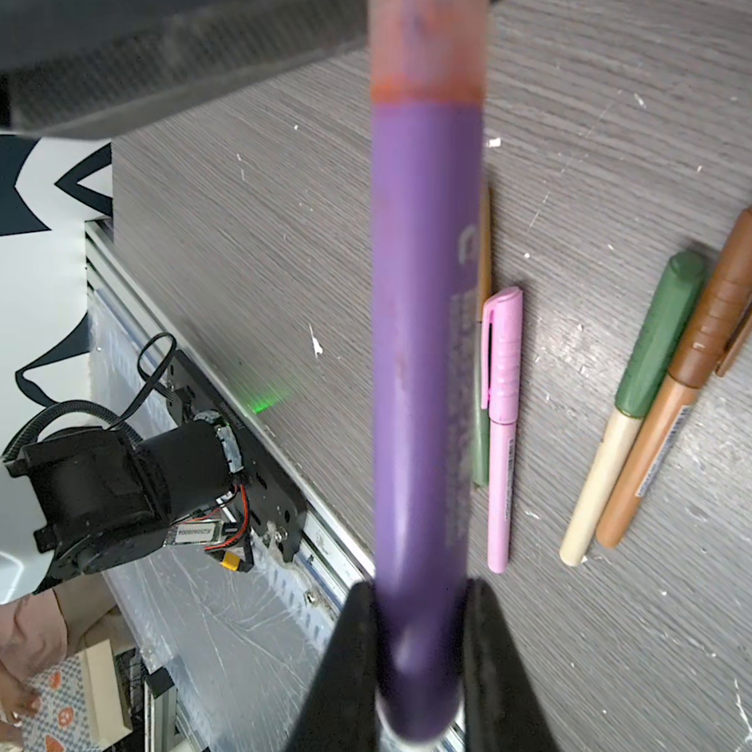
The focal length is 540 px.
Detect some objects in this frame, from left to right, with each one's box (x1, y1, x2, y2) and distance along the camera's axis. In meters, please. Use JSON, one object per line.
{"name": "pink marker", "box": [481, 287, 523, 573], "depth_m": 0.229}
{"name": "green and beige marker", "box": [560, 251, 707, 566], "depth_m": 0.179}

